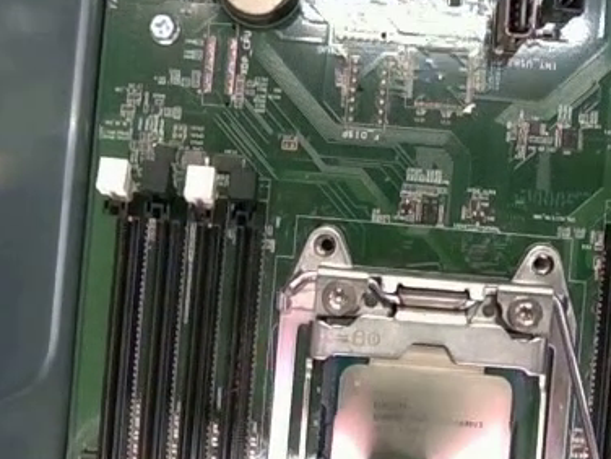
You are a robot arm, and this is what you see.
depth of the surface at column 537, row 301
(Unit: centimetres) Round it. about 16 centimetres
Taking depth into account, what's the distance between the surface at column 537, row 301 and the green motherboard @ column 377, row 134? (Unit: centimetres) Round it. about 6 centimetres
Does the surface at column 64, row 69 sit beyond the 40 centimetres mark from the camera? Reply YES or NO. NO
Roughly how far is the surface at column 64, row 69 from the surface at column 556, row 39 in the actual scene? (Unit: centimetres) Round it. about 12 centimetres
I need the actual distance from the surface at column 125, row 4 to the surface at column 145, row 380, not the on-screen one. (Unit: centimetres) Round it. about 10 centimetres
Q: distance between the surface at column 283, row 21 and the surface at column 122, row 116? (Unit: centimetres) Round it. about 5 centimetres
Say the depth of the green motherboard @ column 377, row 134. (Unit: centimetres) Round it. about 17 centimetres
Tell me the distance from the camera to the surface at column 145, row 380. (Unit: centimetres) Round it. about 17 centimetres
